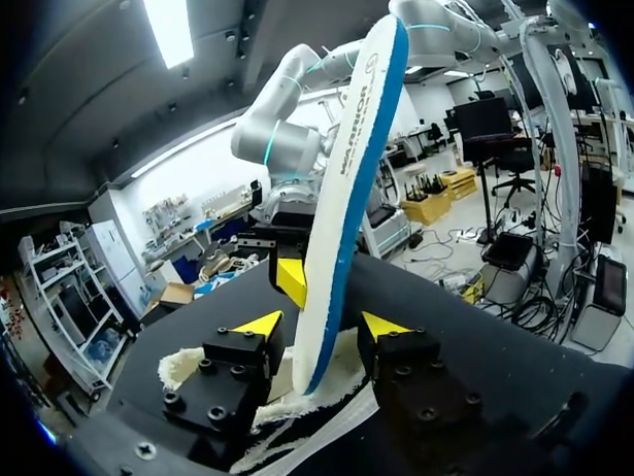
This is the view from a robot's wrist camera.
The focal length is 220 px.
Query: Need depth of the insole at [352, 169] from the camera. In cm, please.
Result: roughly 8.6 cm
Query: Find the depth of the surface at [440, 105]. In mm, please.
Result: roughly 5060 mm
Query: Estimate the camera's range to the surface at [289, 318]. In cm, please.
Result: roughly 31.7 cm
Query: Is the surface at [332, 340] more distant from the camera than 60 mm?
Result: yes
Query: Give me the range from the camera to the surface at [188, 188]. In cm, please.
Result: roughly 393.8 cm
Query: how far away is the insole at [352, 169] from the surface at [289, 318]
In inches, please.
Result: roughly 11.1 in
